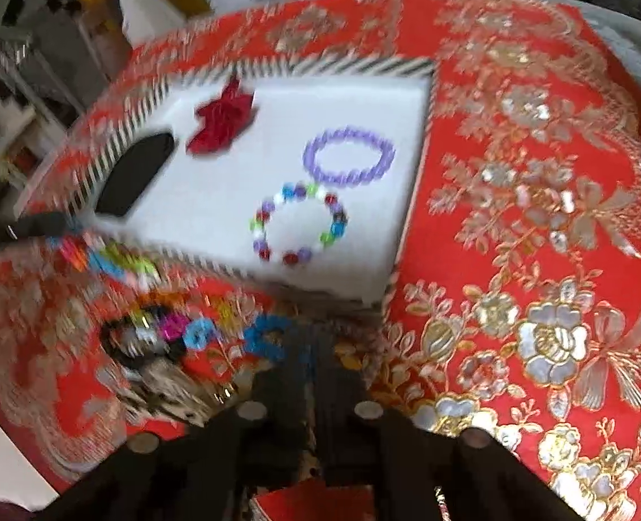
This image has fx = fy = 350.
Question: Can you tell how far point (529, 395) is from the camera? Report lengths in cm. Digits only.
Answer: 15.5

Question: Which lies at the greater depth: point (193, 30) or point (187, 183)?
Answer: point (193, 30)

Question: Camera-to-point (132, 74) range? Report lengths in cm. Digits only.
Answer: 53.3

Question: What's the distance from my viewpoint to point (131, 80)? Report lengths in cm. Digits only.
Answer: 51.5

